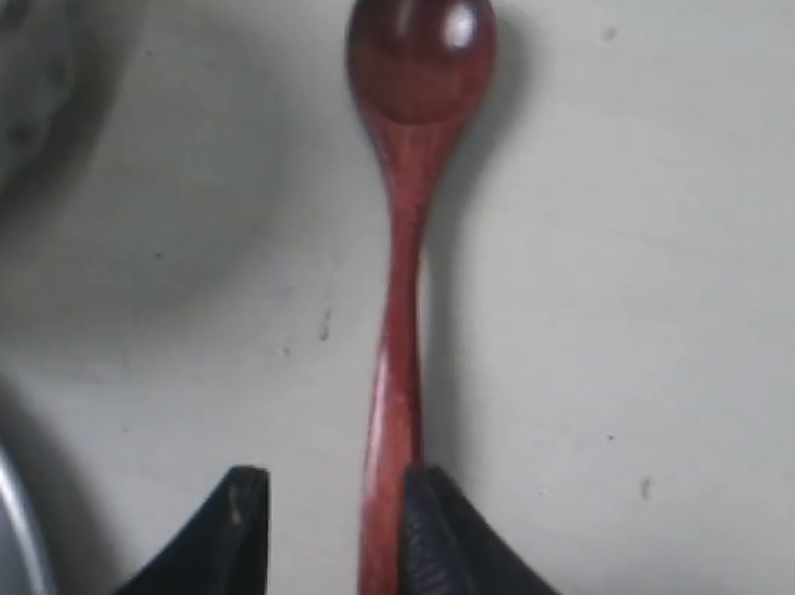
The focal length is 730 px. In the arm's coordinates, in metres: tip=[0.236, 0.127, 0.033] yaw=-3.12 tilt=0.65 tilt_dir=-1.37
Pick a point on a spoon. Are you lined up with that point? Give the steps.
Spoon: pixel (398, 368)
Spot straight below the gripper: (360, 521)
Error right in the picture ~ 0.009 m
Error up in the picture ~ 0.035 m
Picture right, in the arm's axes = (cos(yaw), sin(yaw)) = (cos(-3.12), sin(-3.12)) = (-1.000, -0.022)
Picture up, in the arm's axes = (-sin(yaw), cos(yaw)) = (0.022, -1.000)
Move = error right * picture right + error up * picture up = 0.009 * (-1.000, -0.022) + 0.035 * (0.022, -1.000) = (-0.008, -0.035) m
Goal = tip + move = (0.236, 0.127) + (-0.008, -0.035) = (0.228, 0.092) m
Distance to move = sqrt((-0.008)**2 + (-0.035)**2) = 0.036 m
Lined up (within 0.02 m)? 0.036 >= 0.02, so no
